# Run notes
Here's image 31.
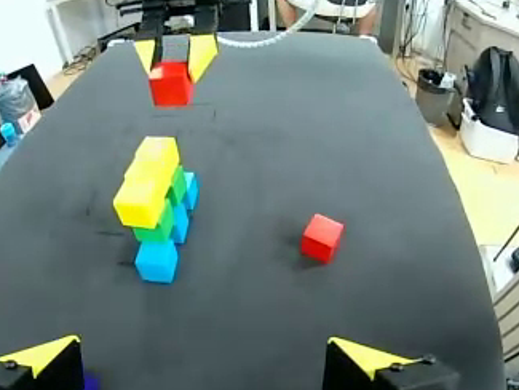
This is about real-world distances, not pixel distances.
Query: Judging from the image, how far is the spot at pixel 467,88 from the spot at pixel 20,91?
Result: Straight line: 8.8 feet.
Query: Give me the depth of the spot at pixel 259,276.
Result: Estimated at 1.0 feet.
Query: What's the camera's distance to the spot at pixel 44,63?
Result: Estimated at 7.5 feet.
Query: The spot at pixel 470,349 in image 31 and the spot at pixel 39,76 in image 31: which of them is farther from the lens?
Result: It would be the spot at pixel 39,76 in image 31.
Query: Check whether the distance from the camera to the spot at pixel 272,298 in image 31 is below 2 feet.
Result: yes
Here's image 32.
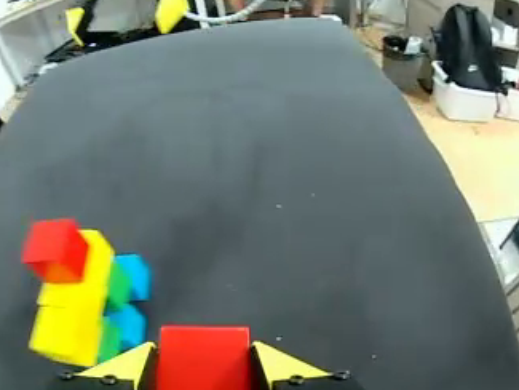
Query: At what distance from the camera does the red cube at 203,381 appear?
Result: 0.3 feet or so.
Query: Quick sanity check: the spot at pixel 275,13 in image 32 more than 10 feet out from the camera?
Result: no
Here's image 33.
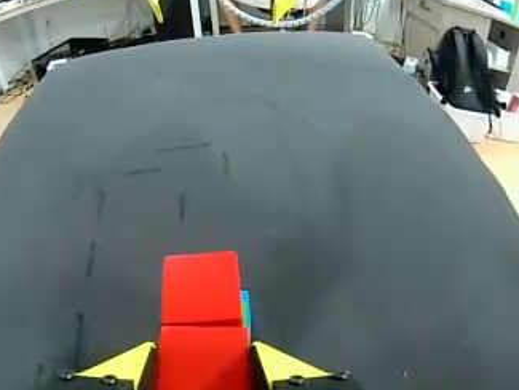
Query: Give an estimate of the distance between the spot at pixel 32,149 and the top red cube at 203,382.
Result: Looks like 1.4 feet.
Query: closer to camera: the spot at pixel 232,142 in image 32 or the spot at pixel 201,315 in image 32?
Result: The spot at pixel 201,315 in image 32, I think.
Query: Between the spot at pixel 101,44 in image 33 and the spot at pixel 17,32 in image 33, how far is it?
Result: About 3.0 feet.
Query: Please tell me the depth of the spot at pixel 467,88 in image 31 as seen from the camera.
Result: The depth is 5.4 feet.
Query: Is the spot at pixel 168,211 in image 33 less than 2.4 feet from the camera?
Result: yes
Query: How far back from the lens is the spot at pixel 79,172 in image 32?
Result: Maybe 1.3 feet.
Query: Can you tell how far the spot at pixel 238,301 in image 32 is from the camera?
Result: Estimated at 0.9 feet.
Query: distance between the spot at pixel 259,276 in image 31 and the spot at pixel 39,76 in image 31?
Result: Roughly 7.3 feet in a straight line.
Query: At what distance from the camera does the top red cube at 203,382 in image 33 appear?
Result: 0.3 feet, roughly.
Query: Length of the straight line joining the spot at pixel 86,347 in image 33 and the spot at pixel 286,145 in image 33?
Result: Best guess: 0.9 feet.
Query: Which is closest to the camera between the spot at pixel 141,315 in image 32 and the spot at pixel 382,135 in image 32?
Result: The spot at pixel 141,315 in image 32 is nearer the lens.
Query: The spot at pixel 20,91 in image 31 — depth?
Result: It's 5.3 feet away.
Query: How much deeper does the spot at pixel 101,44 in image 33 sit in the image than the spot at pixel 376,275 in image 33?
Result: Roughly 6.8 feet farther from the camera.
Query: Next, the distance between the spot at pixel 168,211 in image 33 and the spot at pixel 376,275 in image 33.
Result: The distance is about 0.6 feet.
